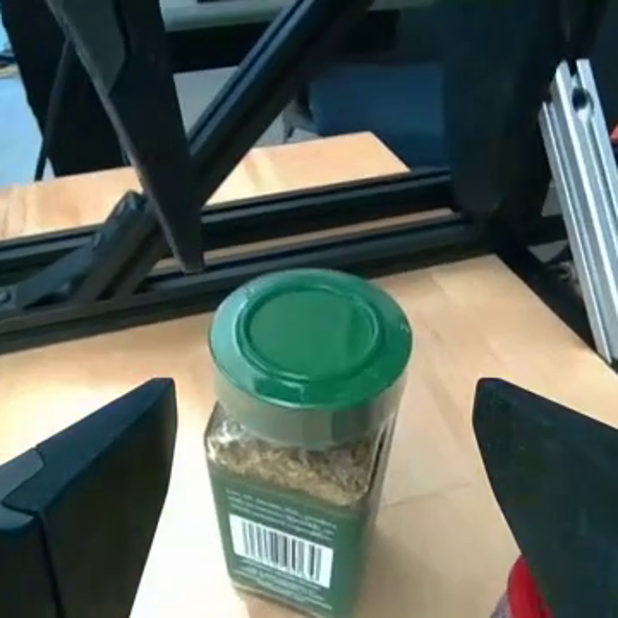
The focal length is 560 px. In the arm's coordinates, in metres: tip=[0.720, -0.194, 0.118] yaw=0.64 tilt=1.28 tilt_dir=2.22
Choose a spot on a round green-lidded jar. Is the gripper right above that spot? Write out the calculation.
Round green-lidded jar: pixel (309, 428)
Spot straight below the gripper: (323, 426)
Gap right in the image ~ -0.003 m
Gap up in the image ~ 0.000 m
Image right, in the arm's axes = (cos(yaw), sin(yaw)) = (cos(0.64), sin(0.64)) = (0.802, 0.597)
Image up, in the arm's axes = (-sin(yaw), cos(yaw)) = (-0.597, 0.802)
Move = gap right * image right + gap up * image up = -0.003 * (0.802, 0.597) + 0.000 * (-0.597, 0.802) = (-0.002, -0.002) m
New position = tip + move = (0.720, -0.194) + (-0.002, -0.002) = (0.718, -0.196) m
Distance to move = sqrt((-0.002)**2 + (-0.002)**2) = 0.003 m
Lined up (within 0.02 m)? 0.003 < 0.02, so yes
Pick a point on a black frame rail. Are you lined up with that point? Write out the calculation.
Black frame rail: pixel (232, 258)
Spot straight below the gripper: (323, 426)
Gap right in the image ~ -0.035 m
Gap up in the image ~ 0.179 m
Image right, in the arm's axes = (cos(yaw), sin(yaw)) = (cos(0.64), sin(0.64)) = (0.802, 0.597)
Image up, in the arm's axes = (-sin(yaw), cos(yaw)) = (-0.597, 0.802)
Move = gap right * image right + gap up * image up = -0.035 * (0.802, 0.597) + 0.179 * (-0.597, 0.802) = (-0.135, 0.123) m
New position = tip + move = (0.720, -0.194) + (-0.135, 0.123) = (0.585, -0.071) m
Distance to move = sqrt((-0.135)**2 + 0.123**2) = 0.183 m
Lined up (within 0.02 m)? 0.183 >= 0.02, so no
